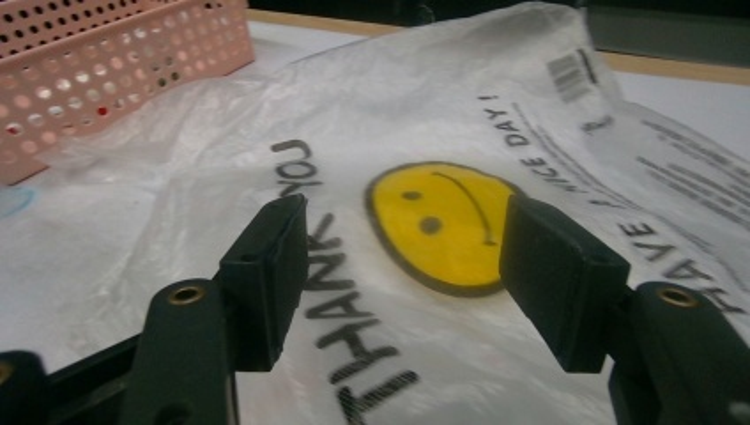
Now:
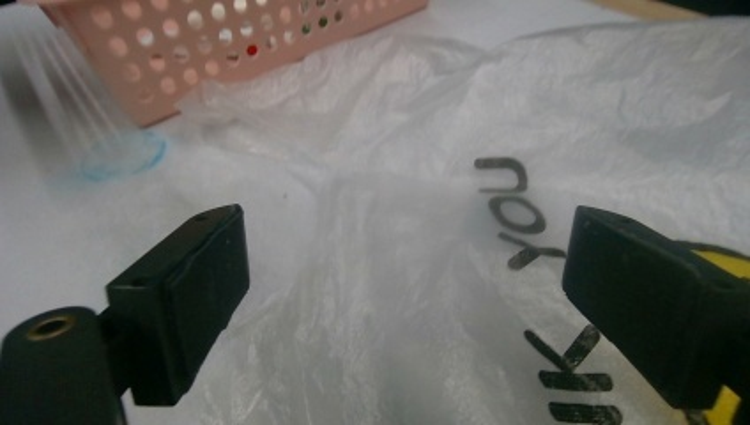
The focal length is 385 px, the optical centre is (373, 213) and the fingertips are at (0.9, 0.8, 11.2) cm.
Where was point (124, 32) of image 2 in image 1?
out of view
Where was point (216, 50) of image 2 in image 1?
[69, 114]
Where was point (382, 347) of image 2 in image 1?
[195, 260]
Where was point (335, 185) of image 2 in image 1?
[169, 183]
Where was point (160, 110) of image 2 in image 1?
[25, 167]
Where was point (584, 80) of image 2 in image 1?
[337, 81]
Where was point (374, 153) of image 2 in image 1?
[199, 157]
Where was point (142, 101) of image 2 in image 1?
[6, 162]
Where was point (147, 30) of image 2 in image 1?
[0, 105]
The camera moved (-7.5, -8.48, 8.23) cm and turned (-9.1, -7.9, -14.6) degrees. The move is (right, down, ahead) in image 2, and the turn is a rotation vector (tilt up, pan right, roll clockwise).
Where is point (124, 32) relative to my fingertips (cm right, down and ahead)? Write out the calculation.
Same point in image 1: out of view, so can't triangulate
Depth ~ 20.3 cm
Right of the camera ~ -13.3 cm
Down from the camera ~ -9.6 cm
From the fingertips = (right, down, depth) - fingertips = (-13.3, -9.6, 20.3) - (0.9, 0.8, 11.2) = (-14.2, -10.4, 9.1) cm
Between the fingers? no
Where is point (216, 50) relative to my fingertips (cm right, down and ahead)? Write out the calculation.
Same point in image 1: (69, 114)
Lens distortion: small
Without the rotation = (69, 114) rotated by (9.1, 7.9, 14.6) degrees = (170, -9)
Shift in y = -9 - 50 = -59 px
Pixels from centre = -9 - 213 = -222 px
Depth = (focal length * move down - pixels from centre * move ahead) / shift = (385 * (-8.48) - (-222) * 8.23) / (-59) = (-3264.8 - (-1827.06)) / (-59) = -1437.74 / (-59) = 24.4 cm
Right of the camera = (x - centre x) * depth / focal length = (216 - 373) * 24.4 / 385 = -10.0 cm
Down from the camera = (y - centre y) * depth / focal length = (50 - 213) * 24.4 / 385 = -10.3 cm
From the fingertips = (right, down, depth) - fingertips = (-10.0, -10.3, 24.4) - (0.9, 0.8, 11.2) = (-10.9, -11.1, 13.2) cm
Between the fingers? no
